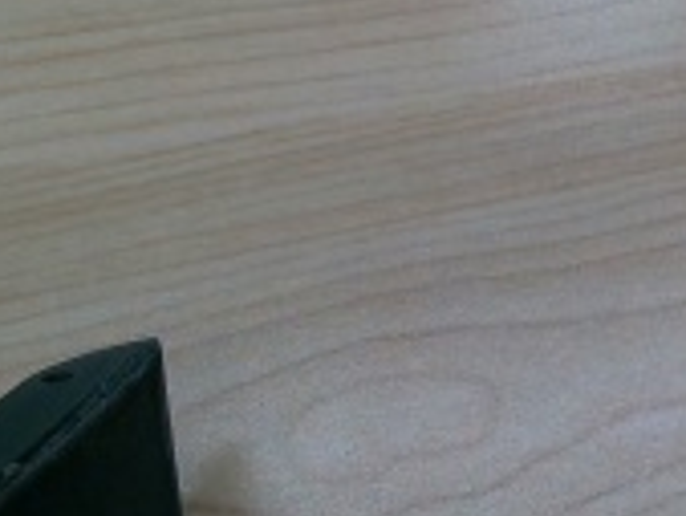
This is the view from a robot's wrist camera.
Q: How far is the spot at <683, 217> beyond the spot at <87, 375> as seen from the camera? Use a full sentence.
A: Along the optical axis, the spot at <683, 217> is offset behind the spot at <87, 375> by 0.029 m.
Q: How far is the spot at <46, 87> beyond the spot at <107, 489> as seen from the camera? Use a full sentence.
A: Along the optical axis, the spot at <46, 87> is offset behind the spot at <107, 489> by 0.065 m.
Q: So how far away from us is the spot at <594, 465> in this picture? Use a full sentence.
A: From where the picture was taken, the spot at <594, 465> is about 0.098 m away.
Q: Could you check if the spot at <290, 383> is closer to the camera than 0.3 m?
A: Yes
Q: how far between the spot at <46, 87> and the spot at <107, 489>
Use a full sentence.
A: The 3D distance between the spot at <46, 87> and the spot at <107, 489> comes to 0.082 m.
